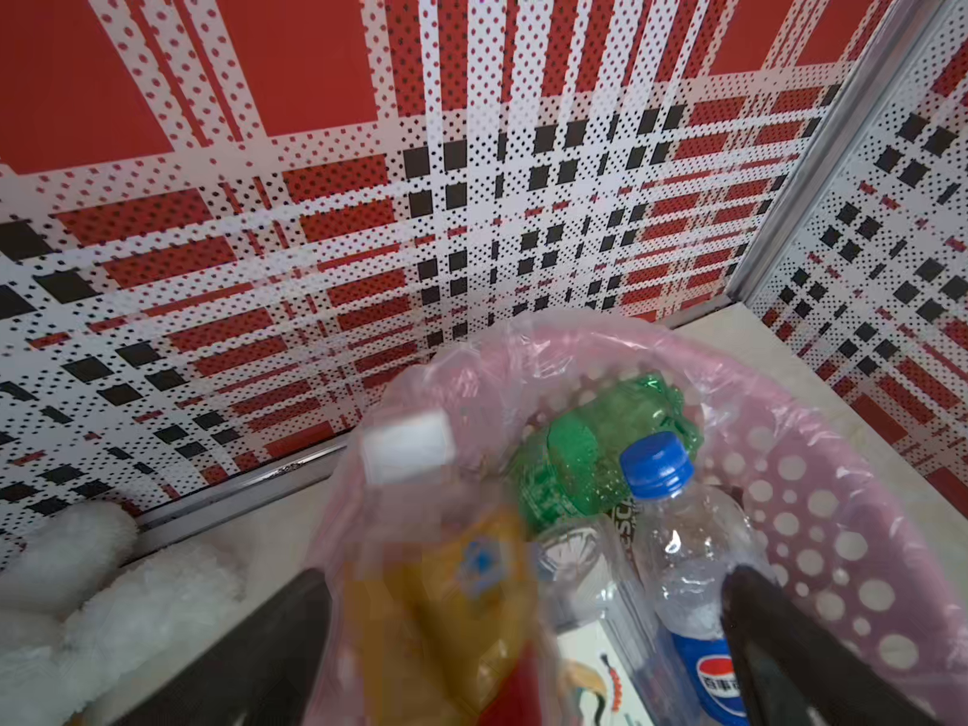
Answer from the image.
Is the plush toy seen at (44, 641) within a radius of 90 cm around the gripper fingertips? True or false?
True

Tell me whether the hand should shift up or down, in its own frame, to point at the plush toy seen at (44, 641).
Down

